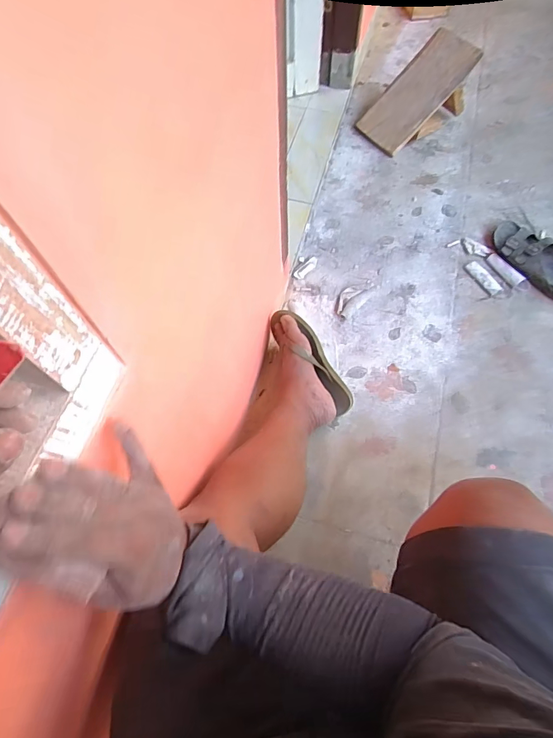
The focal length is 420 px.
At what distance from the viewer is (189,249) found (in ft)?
2.213

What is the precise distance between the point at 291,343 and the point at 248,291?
141mm

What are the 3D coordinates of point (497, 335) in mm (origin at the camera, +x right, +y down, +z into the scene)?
(502, -76, 951)

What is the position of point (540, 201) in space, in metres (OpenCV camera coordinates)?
(0.718, -0.455, 1.139)

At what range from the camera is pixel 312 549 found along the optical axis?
0.776m

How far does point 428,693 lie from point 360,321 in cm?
78.8

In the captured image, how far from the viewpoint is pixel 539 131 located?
1273 millimetres

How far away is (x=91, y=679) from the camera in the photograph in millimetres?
436

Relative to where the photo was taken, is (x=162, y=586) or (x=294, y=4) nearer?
(x=162, y=586)

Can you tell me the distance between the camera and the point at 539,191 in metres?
1.153

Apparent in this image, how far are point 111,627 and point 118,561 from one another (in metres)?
0.211

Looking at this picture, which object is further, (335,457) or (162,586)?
(335,457)

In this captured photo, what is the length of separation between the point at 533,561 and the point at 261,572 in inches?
8.83

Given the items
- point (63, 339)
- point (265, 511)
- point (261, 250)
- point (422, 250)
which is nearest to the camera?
point (63, 339)

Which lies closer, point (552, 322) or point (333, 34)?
point (552, 322)

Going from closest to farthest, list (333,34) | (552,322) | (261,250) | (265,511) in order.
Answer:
(265,511) → (261,250) → (552,322) → (333,34)

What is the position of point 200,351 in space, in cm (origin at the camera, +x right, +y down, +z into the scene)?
(-12.7, -3.0, 70.4)

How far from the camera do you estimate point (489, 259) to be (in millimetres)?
1055

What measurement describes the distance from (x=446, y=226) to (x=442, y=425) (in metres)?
0.555

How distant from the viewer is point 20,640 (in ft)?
0.966

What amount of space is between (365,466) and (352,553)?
0.163 metres

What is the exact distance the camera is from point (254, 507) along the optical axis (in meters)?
0.574

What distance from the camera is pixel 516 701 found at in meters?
0.240
